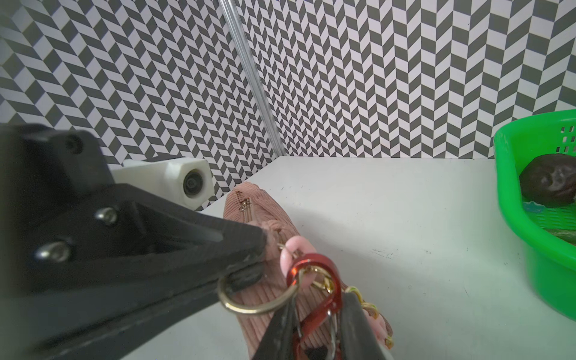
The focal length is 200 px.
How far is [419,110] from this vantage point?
16.51 inches

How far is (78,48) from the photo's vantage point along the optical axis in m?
0.392

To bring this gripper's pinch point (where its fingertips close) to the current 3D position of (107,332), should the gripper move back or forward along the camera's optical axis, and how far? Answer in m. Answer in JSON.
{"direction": "back", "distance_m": 0.025}

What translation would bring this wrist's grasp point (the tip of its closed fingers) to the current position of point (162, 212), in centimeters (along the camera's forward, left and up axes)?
(0.4, 6.9, 3.9)

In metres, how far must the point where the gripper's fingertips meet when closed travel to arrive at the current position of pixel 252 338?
0.044

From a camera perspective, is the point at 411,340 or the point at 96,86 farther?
the point at 96,86

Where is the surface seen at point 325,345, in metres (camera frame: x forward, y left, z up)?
(0.096, -0.012, -0.070)

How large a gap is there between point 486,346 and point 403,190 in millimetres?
244

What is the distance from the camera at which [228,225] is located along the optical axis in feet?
0.331

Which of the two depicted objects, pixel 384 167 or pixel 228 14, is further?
pixel 228 14

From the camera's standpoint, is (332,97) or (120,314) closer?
(120,314)

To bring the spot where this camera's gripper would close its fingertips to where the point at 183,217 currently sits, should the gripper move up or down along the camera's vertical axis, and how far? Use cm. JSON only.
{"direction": "up", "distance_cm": 3.7}

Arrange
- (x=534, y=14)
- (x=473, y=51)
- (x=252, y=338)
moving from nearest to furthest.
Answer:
(x=252, y=338)
(x=534, y=14)
(x=473, y=51)

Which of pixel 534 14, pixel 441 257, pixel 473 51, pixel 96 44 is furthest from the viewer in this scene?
pixel 96 44

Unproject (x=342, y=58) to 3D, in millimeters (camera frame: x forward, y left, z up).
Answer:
(459, -96, 275)

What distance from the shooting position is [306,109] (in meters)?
0.593

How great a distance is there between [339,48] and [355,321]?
20.22 inches

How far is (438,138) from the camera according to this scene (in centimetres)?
42.1

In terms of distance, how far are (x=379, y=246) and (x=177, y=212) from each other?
0.876 feet

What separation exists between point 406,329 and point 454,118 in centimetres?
37.4

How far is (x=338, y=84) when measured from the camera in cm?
49.3

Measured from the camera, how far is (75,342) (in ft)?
0.219

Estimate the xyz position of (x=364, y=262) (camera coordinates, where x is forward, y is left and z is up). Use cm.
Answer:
(27.6, -8.7, -9.6)

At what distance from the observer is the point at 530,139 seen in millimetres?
263

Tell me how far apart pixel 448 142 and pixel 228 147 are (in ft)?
1.910

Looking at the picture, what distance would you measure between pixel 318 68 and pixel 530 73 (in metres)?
0.382

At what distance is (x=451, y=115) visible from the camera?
391 millimetres
